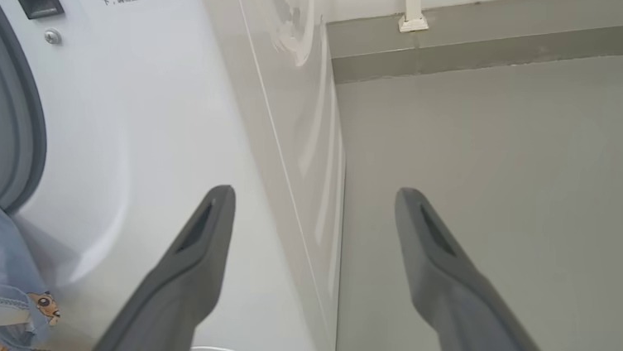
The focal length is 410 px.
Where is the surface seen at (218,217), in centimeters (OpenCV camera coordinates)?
(-2.1, 0.9, 9.2)

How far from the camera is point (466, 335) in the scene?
6.8cm

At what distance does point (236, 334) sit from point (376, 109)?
0.621m

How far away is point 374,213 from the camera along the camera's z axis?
2.144 ft

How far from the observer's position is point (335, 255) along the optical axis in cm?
53.2

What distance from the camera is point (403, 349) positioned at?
0.483 metres

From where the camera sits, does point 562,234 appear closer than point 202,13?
No

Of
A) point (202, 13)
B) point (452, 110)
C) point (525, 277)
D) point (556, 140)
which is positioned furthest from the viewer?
point (452, 110)

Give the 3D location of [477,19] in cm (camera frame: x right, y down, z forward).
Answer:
(41.7, -38.8, 98.2)

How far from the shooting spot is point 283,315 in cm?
34.1

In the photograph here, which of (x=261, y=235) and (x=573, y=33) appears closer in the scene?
(x=261, y=235)

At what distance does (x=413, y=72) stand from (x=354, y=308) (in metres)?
0.614

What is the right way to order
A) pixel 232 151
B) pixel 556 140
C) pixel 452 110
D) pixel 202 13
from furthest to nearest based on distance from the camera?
pixel 452 110, pixel 556 140, pixel 232 151, pixel 202 13

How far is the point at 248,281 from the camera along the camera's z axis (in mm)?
313

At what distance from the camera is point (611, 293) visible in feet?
1.596

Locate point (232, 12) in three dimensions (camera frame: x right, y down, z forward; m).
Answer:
(-0.042, -0.087, 0.207)

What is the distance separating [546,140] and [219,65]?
685mm

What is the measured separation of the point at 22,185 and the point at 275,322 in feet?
0.730

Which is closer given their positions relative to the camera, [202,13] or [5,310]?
[202,13]

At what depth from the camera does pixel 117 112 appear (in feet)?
0.745

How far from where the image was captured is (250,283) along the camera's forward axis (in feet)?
1.036

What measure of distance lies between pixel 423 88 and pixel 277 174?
71.8cm

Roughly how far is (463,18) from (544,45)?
8.11 inches
